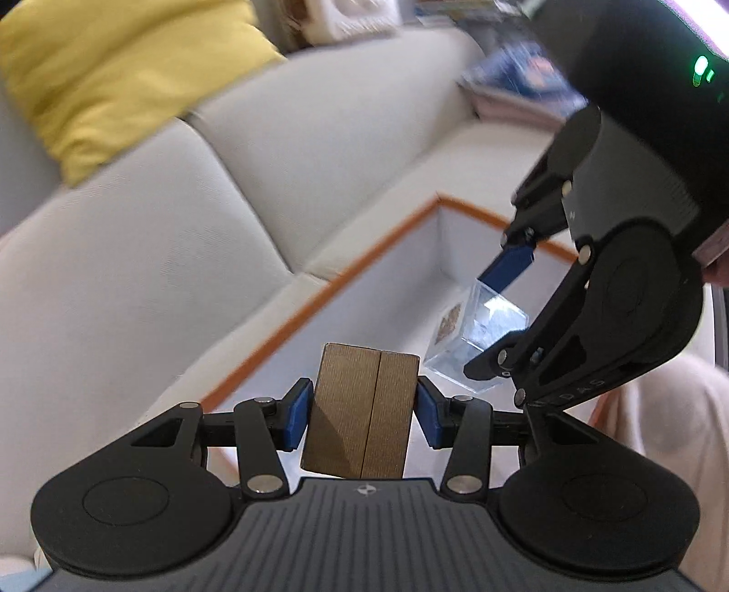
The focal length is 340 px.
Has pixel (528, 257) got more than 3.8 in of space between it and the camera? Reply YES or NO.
YES
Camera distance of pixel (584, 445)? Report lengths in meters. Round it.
It's about 0.06 m away.
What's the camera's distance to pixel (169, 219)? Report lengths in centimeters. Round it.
Depth: 35 cm.
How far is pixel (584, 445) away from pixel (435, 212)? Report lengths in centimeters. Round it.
Approximately 27 cm.
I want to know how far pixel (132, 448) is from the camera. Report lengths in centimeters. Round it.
About 6 cm.
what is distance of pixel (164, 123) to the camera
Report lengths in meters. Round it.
About 0.33 m.
